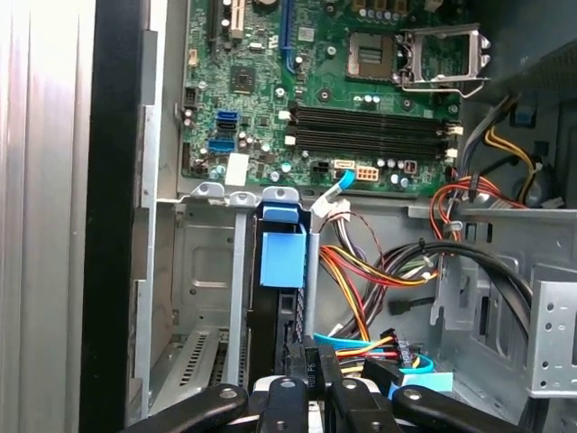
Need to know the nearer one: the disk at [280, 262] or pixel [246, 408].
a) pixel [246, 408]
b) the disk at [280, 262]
a) pixel [246, 408]
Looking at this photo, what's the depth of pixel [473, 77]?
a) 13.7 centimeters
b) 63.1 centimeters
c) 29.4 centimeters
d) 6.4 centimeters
c) 29.4 centimeters
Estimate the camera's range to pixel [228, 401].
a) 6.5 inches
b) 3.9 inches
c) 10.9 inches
b) 3.9 inches
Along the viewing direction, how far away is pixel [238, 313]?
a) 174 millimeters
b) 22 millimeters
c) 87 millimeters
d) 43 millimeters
a) 174 millimeters
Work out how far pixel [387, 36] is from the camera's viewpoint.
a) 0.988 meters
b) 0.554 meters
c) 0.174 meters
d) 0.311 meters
d) 0.311 meters
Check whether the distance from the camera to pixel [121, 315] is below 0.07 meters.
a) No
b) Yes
a) No
